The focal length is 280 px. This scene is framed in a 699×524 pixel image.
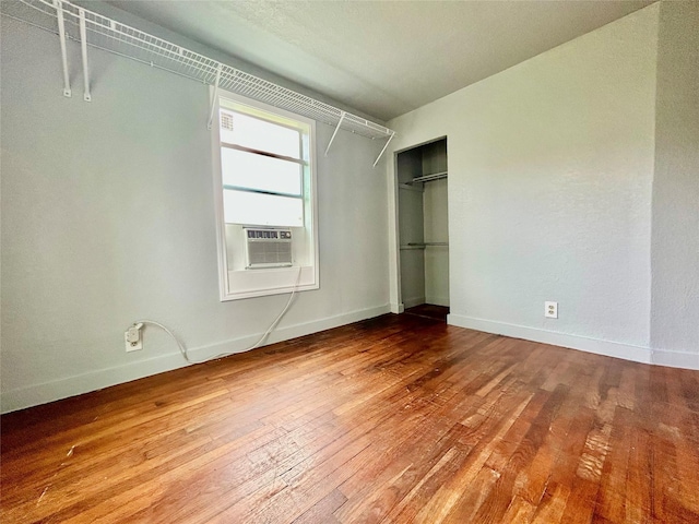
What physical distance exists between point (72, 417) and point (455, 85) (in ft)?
11.8

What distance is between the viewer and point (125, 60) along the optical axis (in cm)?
173

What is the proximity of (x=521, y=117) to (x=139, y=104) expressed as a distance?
112 inches

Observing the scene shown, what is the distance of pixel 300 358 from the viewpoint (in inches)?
81.5

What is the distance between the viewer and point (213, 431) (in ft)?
4.09

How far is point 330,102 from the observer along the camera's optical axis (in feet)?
9.20

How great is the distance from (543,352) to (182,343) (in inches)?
104

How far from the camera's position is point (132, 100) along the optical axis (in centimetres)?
176

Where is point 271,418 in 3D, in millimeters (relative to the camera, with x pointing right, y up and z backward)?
(-374, -752, -1336)

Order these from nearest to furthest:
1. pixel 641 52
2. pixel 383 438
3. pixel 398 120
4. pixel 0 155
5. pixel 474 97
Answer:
1. pixel 383 438
2. pixel 0 155
3. pixel 641 52
4. pixel 474 97
5. pixel 398 120

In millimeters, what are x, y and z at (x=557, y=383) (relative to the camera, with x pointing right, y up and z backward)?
(1202, -703, -1609)

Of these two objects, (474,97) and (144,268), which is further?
(474,97)

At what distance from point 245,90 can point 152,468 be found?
2.40 m

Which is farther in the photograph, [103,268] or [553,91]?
[553,91]

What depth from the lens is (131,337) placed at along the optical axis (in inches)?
68.6

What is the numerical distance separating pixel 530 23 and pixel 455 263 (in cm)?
189

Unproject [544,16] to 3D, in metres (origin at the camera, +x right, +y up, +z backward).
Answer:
(1.27, 1.60, -1.82)

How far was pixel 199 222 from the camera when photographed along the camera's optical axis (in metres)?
2.02

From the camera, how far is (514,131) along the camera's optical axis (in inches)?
93.7

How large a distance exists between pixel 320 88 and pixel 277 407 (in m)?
2.65

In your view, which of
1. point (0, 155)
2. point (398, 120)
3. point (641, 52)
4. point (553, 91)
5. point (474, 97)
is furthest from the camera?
point (398, 120)

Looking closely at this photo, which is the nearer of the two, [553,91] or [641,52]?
[641,52]

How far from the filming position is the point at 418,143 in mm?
3088
